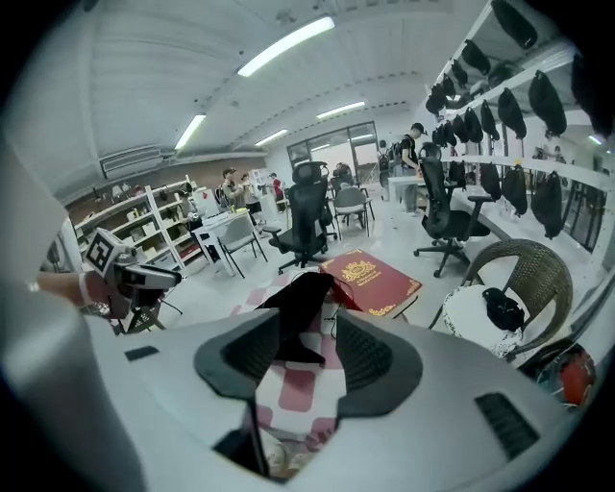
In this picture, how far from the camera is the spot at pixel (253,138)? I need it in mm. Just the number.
3789
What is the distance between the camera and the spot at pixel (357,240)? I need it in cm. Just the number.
209.7
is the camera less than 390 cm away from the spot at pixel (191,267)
Yes.
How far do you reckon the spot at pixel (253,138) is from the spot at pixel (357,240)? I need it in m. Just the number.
4.305
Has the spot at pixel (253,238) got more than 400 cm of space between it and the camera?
No.
